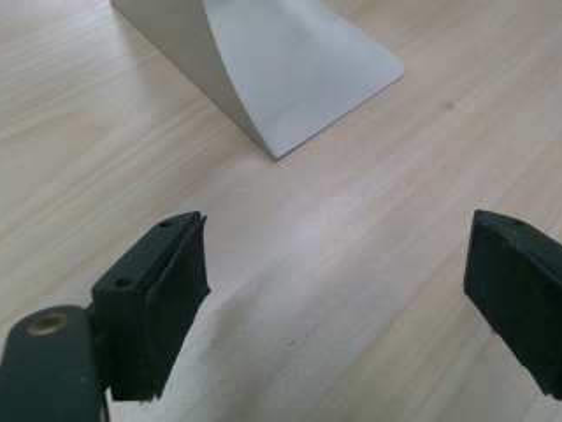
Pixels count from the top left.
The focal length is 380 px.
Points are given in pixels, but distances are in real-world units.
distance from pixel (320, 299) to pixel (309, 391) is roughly 3 cm
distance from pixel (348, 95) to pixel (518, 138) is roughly 8 cm
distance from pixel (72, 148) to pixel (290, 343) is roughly 12 cm
